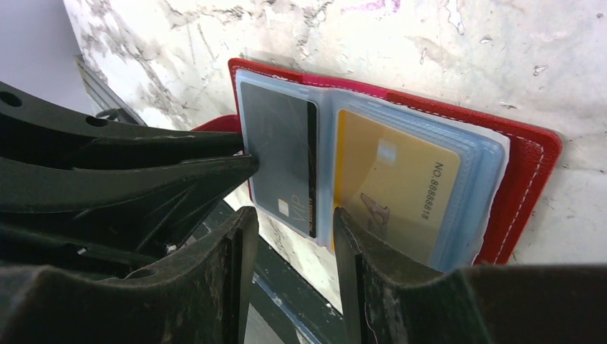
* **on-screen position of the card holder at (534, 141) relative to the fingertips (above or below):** Above
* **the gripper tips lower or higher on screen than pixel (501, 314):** Higher
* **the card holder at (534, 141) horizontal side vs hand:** Right
